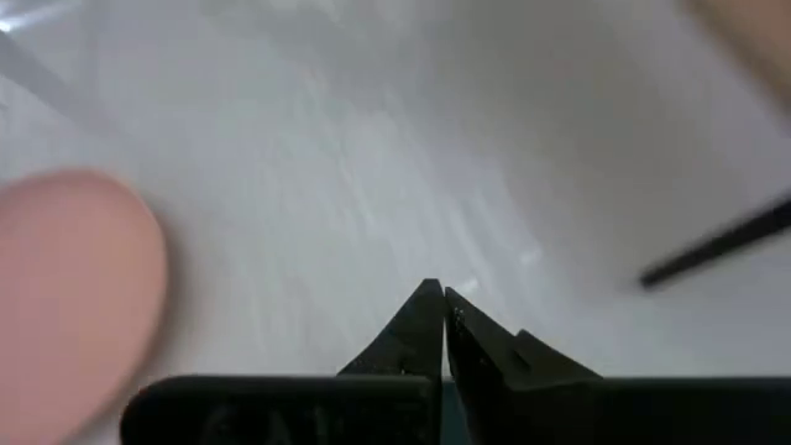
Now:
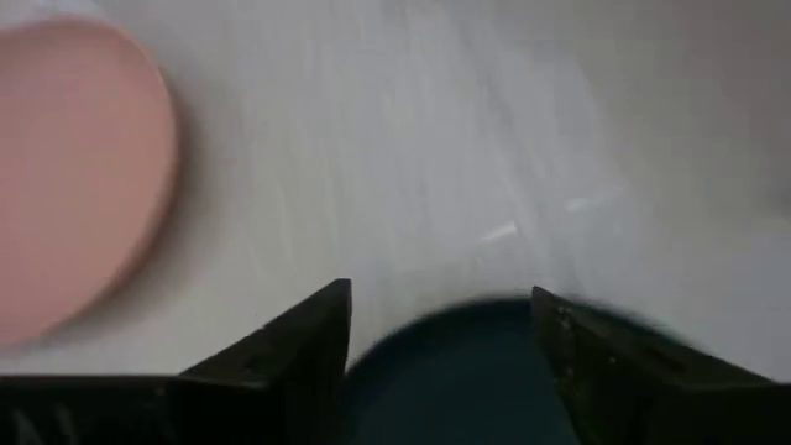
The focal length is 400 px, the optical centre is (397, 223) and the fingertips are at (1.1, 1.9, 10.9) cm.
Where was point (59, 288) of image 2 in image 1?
[62, 404]
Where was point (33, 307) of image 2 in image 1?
[36, 424]
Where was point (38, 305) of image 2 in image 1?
[41, 423]
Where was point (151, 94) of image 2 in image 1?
[142, 227]
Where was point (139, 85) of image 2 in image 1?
[129, 222]
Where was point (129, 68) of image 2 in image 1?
[120, 208]
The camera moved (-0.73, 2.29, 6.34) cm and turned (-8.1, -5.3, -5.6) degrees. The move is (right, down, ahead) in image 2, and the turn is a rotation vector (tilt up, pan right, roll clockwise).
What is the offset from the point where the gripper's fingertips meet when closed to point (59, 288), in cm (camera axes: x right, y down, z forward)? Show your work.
Same point in image 1: (62, 404)
Lens distortion: small
With the camera's turn undone = (62, 404) rotated by (8.1, 5.3, 5.6) degrees = (122, 302)
Parallax in x = 122 - 59 = 63 px
Pixels from centre = 122 - 397 = -275 px
Depth = (focal length * move right - pixels from centre * move ahead) / parallax = (400 * (-0.73) - (-275) * 6.34) / 63 = (-292 - (-1743.5)) / 63 = 1451.5 / 63 = 23.0 cm
Right of the camera ≈ -19.7 cm
Down from the camera ≈ 3.8 cm
From the fingertips = (right, down, depth) - fingertips = (-19.7, 3.8, 23.0) - (1.1, 1.9, 10.9) = (-20.8, 1.9, 12.1) cm
Between the fingers? no
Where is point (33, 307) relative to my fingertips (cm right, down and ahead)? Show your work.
Same point in image 1: (36, 424)
Lens distortion: small
With the camera's turn undone = (36, 424) rotated by (8.1, 5.3, 5.6) degrees = (101, 317)
Parallax in x = 101 - 33 = 68 px
Pixels from centre = 101 - 397 = -296 px
Depth = (focal length * move right - pixels from centre * move ahead) / parallax = (400 * (-0.73) - (-296) * 6.34) / 68 = (-292 - (-1876.64)) / 68 = 1584.64 / 68 = 23.3 cm
Right of the camera ≈ -21.5 cm
Down from the camera ≈ 5.0 cm
From the fingertips = (right, down, depth) - fingertips = (-21.5, 5.0, 23.3) - (1.1, 1.9, 10.9) = (-22.6, 3.1, 12.4) cm
Between the fingers? no
